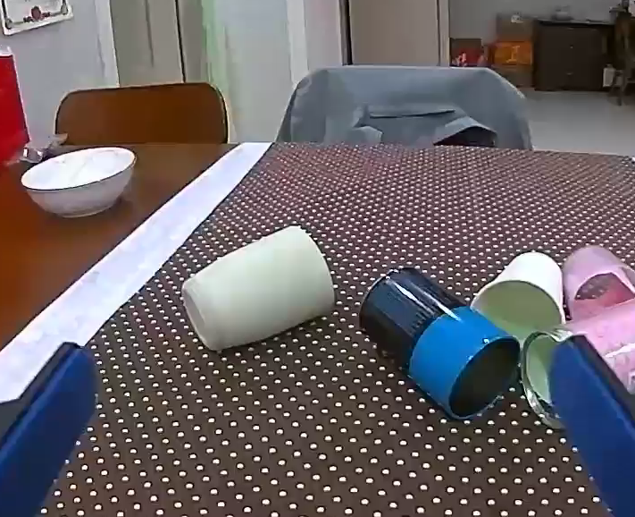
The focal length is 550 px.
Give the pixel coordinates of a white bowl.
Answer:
[79, 180]

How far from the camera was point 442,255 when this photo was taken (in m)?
0.548

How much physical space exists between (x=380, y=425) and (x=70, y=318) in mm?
298

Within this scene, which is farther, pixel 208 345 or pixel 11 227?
pixel 11 227

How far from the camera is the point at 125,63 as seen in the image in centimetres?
232.9

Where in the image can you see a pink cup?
(601, 276)

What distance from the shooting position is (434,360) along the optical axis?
334mm

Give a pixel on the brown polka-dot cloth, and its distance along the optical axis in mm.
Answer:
(316, 485), 311 mm

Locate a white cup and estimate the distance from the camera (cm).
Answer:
[522, 296], 37.4 cm

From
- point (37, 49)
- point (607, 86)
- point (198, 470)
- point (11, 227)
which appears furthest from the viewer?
point (607, 86)

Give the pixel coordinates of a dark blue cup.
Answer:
(439, 342)

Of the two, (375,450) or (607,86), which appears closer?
(375,450)

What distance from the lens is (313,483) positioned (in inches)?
12.32

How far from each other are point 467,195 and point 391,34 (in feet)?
11.111

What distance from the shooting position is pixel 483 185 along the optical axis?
2.322ft

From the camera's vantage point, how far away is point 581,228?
57.7cm

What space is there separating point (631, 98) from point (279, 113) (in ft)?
10.537

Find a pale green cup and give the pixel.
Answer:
(258, 299)

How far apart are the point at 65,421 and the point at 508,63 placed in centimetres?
495.6

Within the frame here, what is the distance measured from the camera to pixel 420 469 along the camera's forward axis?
0.316 meters

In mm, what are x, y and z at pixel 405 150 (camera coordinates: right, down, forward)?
(141, -170, 855)

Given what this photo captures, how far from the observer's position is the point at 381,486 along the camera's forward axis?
307 mm

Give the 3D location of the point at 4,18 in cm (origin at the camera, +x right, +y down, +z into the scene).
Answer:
(-77.1, -55.9, 108.6)
